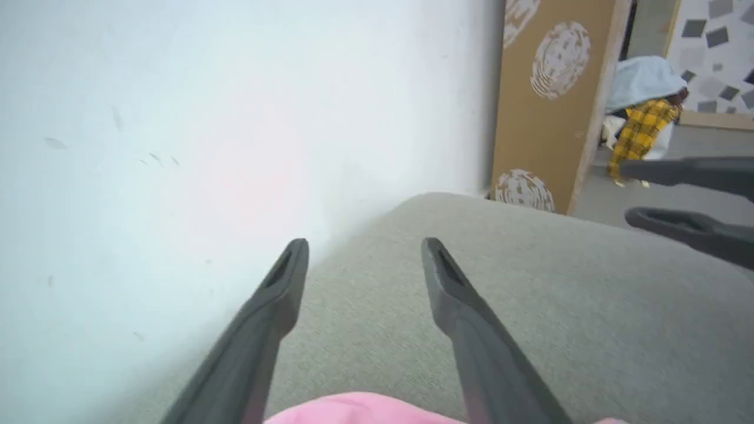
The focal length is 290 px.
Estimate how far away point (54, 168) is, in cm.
28.2
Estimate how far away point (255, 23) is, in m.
0.393
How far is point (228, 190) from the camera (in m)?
0.425
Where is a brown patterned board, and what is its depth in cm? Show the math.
Pixel: (548, 106)
Edges: (499, 95), (602, 107)
Size in pixels = √((602 - 499)² + (107 - 95)²) = 104 px
Actual size ≈ 28.3 cm
Depth = focal length · actual size / size in pixels = 290 · 28.3 / 104 = 78.9 cm
